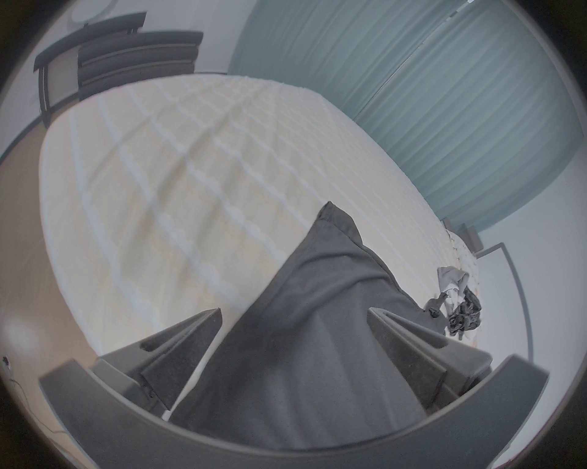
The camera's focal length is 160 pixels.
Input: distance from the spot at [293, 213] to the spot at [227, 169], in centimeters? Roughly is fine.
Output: That's roughly 12 centimeters.
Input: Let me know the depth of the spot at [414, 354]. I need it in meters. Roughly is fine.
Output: I'd estimate 0.04 meters.
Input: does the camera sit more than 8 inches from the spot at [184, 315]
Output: no
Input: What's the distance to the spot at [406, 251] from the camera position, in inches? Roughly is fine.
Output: I'd say 16 inches.
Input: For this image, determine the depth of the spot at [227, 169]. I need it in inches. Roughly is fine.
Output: Somewhere near 9 inches.
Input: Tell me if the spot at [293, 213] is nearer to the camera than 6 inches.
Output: no
